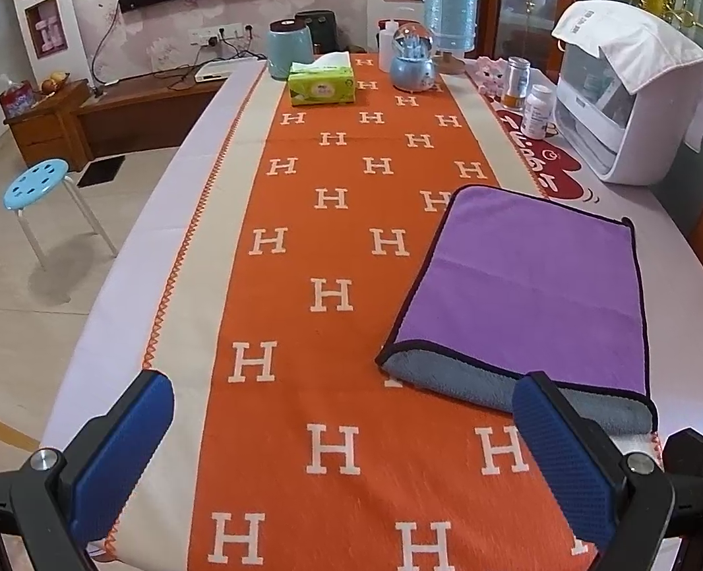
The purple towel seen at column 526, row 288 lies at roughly 44.6 centimetres from the camera.
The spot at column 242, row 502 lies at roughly 29.9 centimetres from the camera.
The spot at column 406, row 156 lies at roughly 63.8 centimetres from the camera.
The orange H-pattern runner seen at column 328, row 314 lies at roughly 43.0 centimetres from the camera.
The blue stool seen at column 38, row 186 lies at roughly 114.0 centimetres from the camera.
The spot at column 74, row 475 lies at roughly 6.1 centimetres from the camera.
